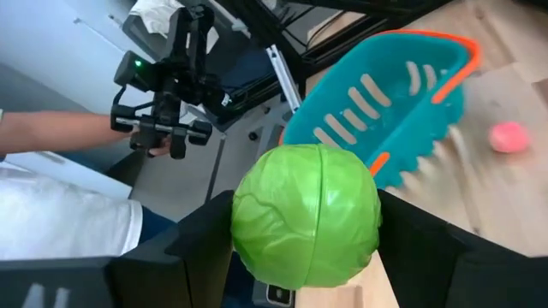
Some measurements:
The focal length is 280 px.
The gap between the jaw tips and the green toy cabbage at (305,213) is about 2.7 cm.
